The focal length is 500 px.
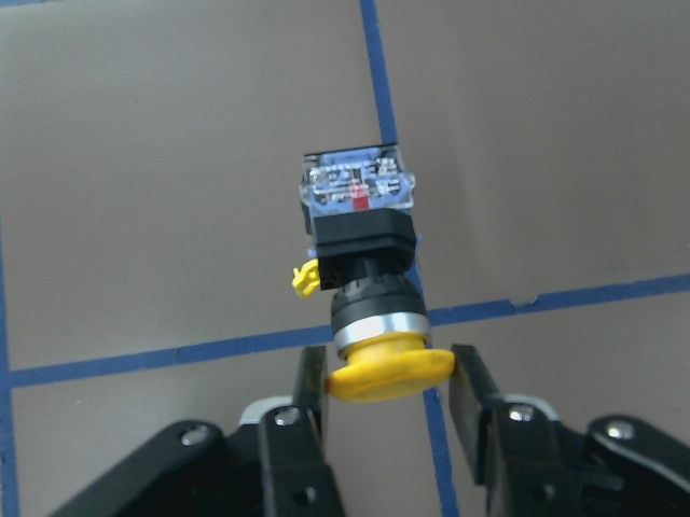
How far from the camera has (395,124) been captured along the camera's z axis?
29.3cm

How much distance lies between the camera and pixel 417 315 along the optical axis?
5.71 inches

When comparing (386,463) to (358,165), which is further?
(386,463)

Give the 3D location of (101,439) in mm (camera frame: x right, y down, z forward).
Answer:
(-125, 91, 249)

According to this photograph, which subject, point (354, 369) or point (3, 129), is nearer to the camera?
point (354, 369)

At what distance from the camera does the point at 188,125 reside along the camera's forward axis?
0.289 m

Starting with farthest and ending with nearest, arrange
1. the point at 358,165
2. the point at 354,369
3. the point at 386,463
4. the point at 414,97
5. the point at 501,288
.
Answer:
the point at 414,97, the point at 501,288, the point at 386,463, the point at 358,165, the point at 354,369

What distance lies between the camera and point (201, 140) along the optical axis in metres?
0.288

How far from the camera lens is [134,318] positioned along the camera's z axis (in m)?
0.265

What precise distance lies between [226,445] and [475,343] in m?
0.181

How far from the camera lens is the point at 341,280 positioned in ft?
0.505

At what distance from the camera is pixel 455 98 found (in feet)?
0.976

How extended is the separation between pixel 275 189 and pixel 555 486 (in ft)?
0.748

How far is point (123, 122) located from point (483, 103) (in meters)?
0.209

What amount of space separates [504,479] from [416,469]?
0.181 metres

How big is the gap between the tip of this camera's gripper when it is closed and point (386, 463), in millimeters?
113

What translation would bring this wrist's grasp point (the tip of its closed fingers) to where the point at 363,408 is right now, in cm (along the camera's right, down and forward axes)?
(-0.6, 3.9, 9.8)

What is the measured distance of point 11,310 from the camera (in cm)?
26.5

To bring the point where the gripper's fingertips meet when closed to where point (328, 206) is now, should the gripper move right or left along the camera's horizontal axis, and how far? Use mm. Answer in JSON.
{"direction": "left", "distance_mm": 19}

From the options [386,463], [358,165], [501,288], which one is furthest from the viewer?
[501,288]

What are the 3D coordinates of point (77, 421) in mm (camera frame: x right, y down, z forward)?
(-139, 83, 252)

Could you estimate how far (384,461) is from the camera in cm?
25.2

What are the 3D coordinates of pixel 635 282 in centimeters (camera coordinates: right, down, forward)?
(15.4, 1.4, 27.6)

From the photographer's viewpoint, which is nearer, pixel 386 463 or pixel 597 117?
pixel 386 463

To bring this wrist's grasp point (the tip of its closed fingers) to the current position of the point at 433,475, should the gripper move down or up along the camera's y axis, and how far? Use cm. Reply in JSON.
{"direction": "down", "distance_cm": 7.0}

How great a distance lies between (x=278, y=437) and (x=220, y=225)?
191 mm

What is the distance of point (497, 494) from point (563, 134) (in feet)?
0.838
